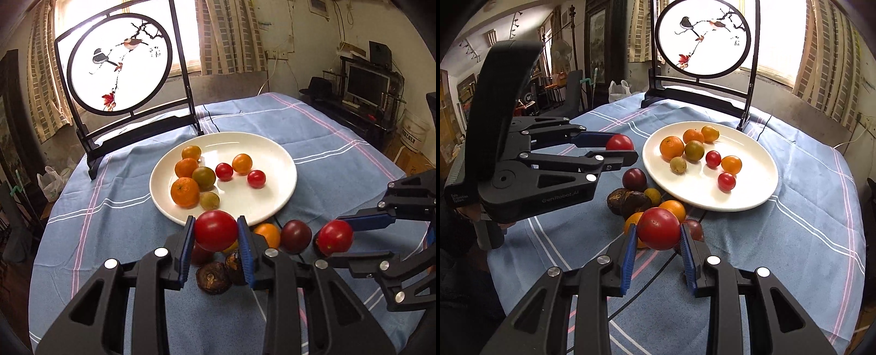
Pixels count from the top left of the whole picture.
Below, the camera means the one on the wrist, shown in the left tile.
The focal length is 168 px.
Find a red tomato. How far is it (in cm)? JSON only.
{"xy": [215, 230], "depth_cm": 10.3}
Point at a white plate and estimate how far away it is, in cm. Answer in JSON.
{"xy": [283, 191], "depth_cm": 24.3}
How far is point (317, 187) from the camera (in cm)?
26.0
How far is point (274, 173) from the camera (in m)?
0.292
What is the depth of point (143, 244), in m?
0.221
